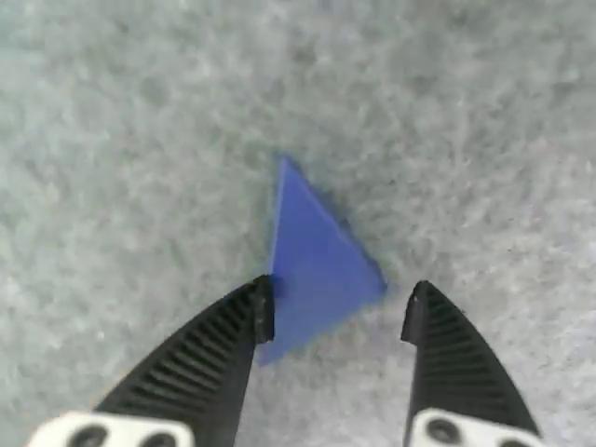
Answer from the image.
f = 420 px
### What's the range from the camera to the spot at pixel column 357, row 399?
Around 14.8 cm.

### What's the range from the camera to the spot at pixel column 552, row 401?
Around 14.6 cm.

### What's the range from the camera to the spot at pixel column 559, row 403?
Around 14.7 cm.

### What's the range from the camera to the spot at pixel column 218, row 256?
Around 12.7 cm.

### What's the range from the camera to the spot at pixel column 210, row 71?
Around 10.6 cm.

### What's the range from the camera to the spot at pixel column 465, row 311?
Around 13.3 cm.

